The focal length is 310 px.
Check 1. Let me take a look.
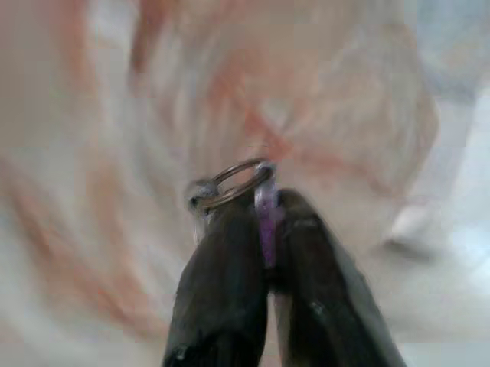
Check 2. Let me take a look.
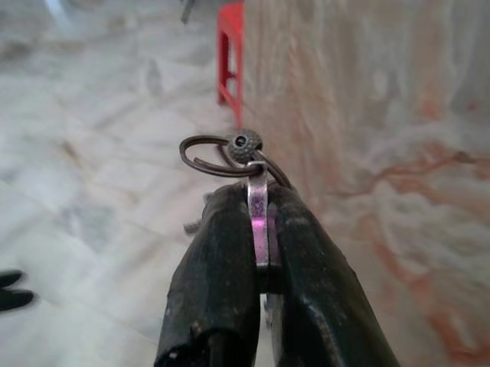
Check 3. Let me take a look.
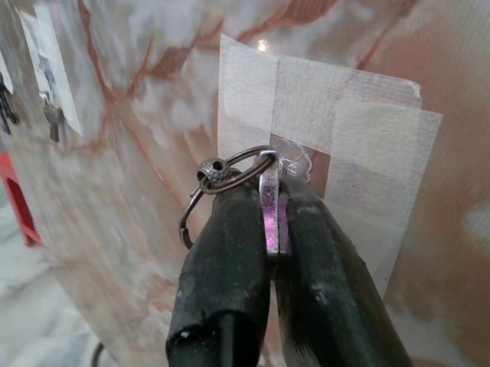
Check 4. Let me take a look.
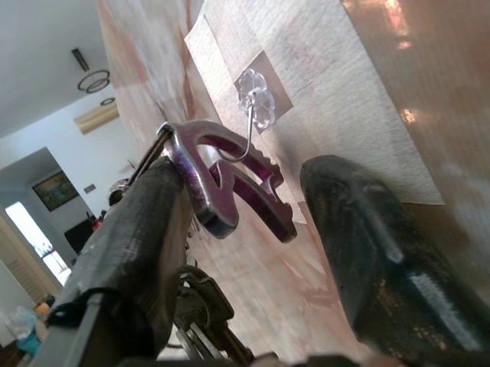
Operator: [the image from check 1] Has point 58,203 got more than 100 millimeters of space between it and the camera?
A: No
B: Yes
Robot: B: Yes
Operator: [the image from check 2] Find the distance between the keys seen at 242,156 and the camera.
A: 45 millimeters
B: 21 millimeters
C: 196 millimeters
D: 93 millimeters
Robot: D: 93 millimeters
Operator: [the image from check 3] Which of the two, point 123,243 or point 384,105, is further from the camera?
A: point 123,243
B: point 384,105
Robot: A: point 123,243
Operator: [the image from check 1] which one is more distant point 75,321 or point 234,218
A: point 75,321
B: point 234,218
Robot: A: point 75,321
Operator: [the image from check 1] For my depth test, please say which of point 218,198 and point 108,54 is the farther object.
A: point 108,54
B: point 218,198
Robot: A: point 108,54
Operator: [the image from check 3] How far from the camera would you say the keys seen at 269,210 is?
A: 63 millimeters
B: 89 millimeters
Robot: B: 89 millimeters
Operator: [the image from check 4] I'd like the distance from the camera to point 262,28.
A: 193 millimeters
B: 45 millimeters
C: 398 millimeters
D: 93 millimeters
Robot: D: 93 millimeters
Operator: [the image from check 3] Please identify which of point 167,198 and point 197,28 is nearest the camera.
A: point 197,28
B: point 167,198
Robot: A: point 197,28
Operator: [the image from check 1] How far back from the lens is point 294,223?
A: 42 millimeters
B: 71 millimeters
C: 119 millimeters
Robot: B: 71 millimeters
